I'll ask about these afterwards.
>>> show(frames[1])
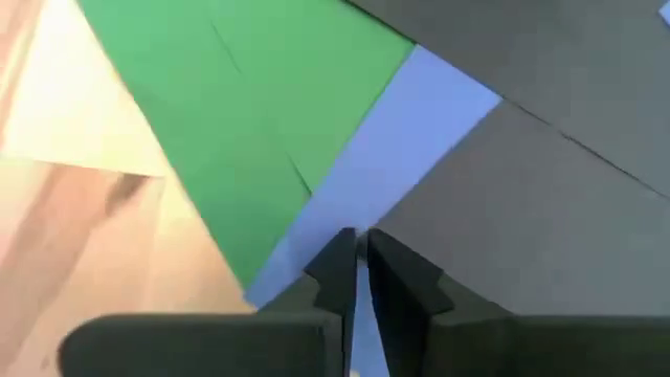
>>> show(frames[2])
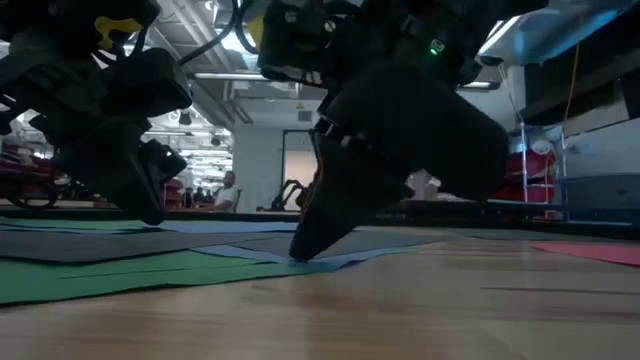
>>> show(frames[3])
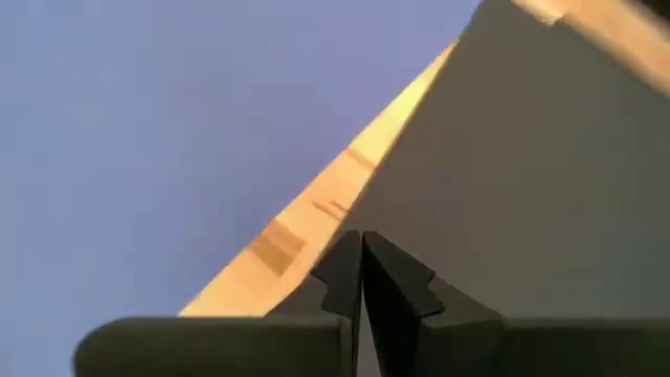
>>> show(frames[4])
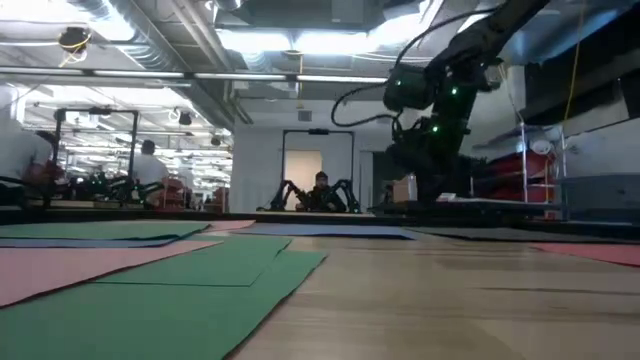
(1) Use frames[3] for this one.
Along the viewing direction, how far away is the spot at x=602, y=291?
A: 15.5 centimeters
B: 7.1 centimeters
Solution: A
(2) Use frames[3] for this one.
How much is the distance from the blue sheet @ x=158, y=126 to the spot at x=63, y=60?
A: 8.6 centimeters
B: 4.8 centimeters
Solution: B
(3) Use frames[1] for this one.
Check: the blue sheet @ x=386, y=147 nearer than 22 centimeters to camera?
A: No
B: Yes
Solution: B
